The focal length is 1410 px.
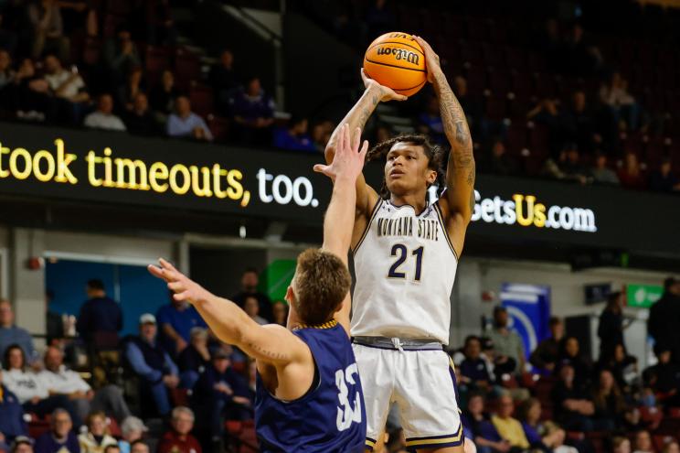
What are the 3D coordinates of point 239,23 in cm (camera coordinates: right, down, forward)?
(-144, -291, 2017)

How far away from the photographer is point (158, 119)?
1583 centimetres

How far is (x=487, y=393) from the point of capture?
1596 centimetres

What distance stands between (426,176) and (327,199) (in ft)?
26.4

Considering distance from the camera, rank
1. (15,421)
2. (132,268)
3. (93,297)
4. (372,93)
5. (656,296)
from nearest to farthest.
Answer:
(372,93)
(15,421)
(93,297)
(132,268)
(656,296)

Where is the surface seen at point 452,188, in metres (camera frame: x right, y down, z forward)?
(0.60, -0.21, 7.51)

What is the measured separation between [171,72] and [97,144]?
3529 millimetres

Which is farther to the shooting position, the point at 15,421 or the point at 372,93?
the point at 15,421

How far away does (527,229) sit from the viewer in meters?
16.8

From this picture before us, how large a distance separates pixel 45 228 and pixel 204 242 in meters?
2.98

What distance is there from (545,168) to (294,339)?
544 inches

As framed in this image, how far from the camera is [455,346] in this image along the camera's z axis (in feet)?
65.2

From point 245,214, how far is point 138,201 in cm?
127

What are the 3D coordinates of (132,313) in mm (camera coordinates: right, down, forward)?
(-2719, 1135, 18375)

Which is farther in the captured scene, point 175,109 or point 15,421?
point 175,109

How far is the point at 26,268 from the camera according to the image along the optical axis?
651 inches

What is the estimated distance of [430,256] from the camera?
24.1 ft

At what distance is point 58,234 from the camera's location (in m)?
17.1

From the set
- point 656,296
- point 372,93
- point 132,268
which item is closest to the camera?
point 372,93

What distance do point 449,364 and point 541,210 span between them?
9.74m

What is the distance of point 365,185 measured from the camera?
7.50 m

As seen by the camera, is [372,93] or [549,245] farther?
[549,245]

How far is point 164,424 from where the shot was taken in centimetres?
1380
